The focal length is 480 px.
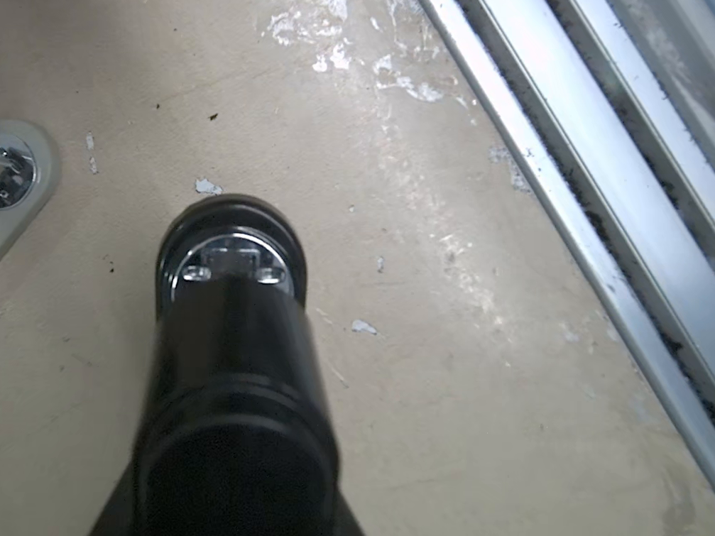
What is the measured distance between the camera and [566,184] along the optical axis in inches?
8.52

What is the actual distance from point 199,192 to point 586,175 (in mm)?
154

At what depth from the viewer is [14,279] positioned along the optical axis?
0.168 meters

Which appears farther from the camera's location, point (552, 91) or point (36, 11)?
point (552, 91)

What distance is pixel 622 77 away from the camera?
0.218 m

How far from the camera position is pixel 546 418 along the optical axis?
218 mm

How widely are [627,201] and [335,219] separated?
114 millimetres

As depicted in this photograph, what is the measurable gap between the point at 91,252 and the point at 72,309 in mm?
23

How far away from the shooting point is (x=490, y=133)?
0.677 feet

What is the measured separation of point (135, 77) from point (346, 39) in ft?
0.288

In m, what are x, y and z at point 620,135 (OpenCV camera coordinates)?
(0.099, -0.051, 0.219)

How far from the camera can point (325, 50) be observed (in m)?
0.190

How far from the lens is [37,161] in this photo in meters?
0.162

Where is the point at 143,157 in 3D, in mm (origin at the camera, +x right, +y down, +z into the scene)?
(-86, -42, 176)

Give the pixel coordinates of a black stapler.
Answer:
(235,330)

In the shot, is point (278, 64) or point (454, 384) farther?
point (454, 384)

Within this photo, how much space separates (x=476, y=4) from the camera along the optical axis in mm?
204
